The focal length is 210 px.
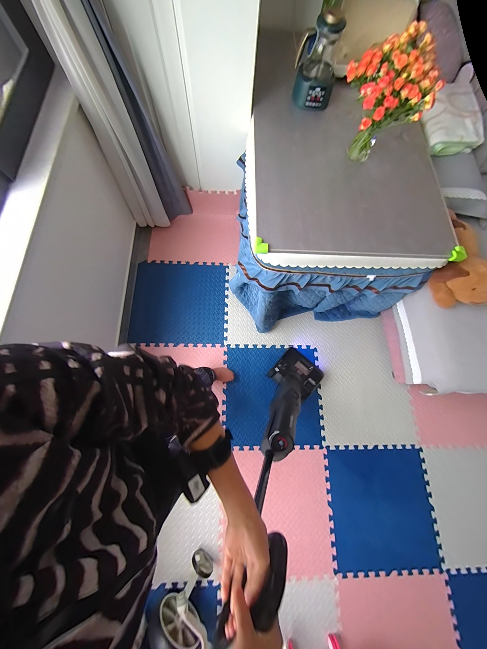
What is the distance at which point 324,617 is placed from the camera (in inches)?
39.91

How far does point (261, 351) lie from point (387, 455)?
91.0 centimetres

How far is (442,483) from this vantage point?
1176 mm

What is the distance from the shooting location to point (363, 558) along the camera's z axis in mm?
1082

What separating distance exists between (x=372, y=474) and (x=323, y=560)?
48.6 centimetres

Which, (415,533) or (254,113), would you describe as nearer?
(254,113)

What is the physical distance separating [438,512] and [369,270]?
4.431ft

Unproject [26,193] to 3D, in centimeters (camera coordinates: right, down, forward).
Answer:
(-71.1, -42.9, 70.3)

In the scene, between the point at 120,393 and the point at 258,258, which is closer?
the point at 120,393

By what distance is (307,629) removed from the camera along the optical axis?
39.40 inches

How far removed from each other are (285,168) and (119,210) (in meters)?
0.986

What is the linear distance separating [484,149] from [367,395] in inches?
58.29

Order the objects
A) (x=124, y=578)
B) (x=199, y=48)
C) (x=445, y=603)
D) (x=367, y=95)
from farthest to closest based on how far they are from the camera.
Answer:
(x=445, y=603) > (x=199, y=48) > (x=367, y=95) > (x=124, y=578)

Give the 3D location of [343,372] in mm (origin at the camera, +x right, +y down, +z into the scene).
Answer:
(622, 296, 1330)

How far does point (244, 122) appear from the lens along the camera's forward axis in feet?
3.542

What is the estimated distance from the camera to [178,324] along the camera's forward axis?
1318mm

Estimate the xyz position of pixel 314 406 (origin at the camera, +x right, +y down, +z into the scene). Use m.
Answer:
(0.416, 0.485, 1.265)

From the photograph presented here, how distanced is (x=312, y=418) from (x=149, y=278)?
133.2 cm

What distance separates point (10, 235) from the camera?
29.08 inches

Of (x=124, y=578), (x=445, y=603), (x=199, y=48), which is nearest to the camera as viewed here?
(x=124, y=578)

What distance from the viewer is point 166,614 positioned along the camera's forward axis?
35.21 inches

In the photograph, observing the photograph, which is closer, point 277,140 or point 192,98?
point 277,140

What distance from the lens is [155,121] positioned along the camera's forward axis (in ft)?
3.848
